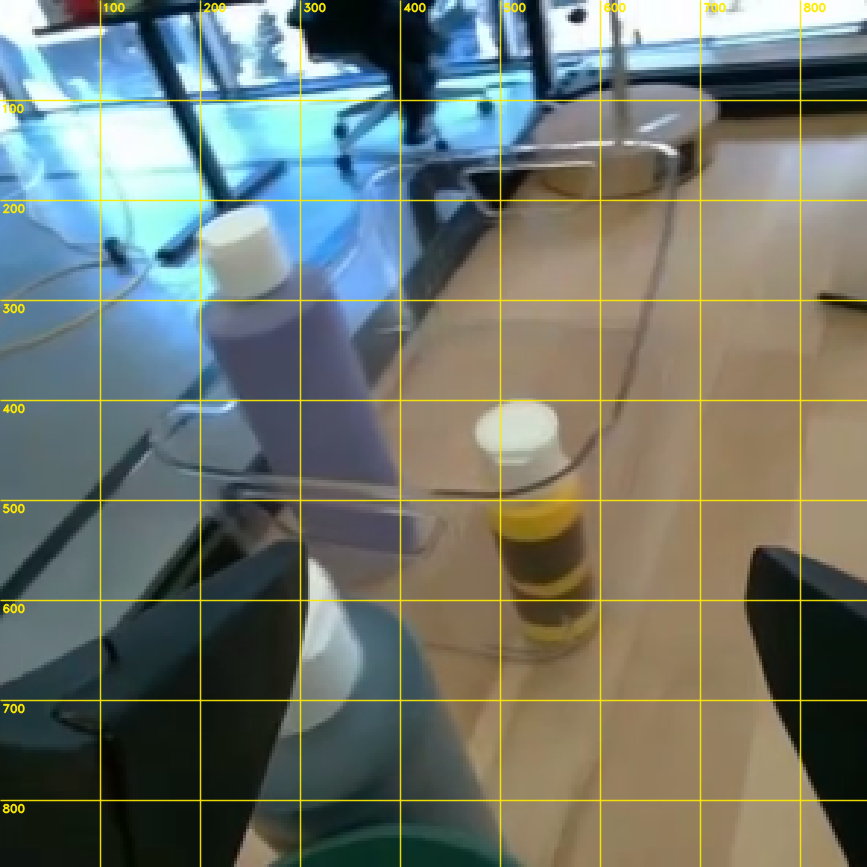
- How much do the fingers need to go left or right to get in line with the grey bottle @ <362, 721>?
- Left by 2.7 cm
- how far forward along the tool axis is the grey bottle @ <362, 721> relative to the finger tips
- Approximately 2.4 cm
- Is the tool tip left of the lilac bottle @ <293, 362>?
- No
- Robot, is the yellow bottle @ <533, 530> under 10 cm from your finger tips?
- No
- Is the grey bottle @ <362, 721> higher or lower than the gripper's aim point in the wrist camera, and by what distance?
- Down by 4.5 cm
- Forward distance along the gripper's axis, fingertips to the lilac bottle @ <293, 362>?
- Approximately 17.3 cm
